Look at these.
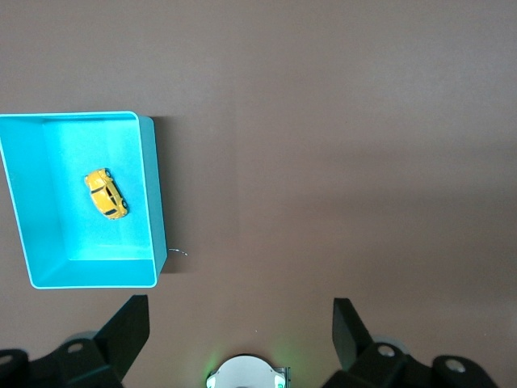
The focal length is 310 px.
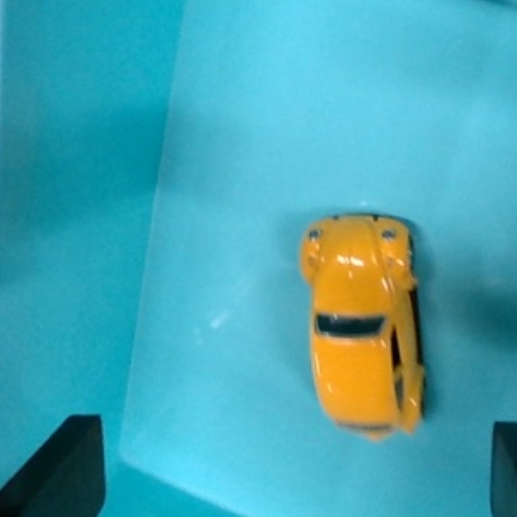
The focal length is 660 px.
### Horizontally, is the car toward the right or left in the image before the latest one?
left

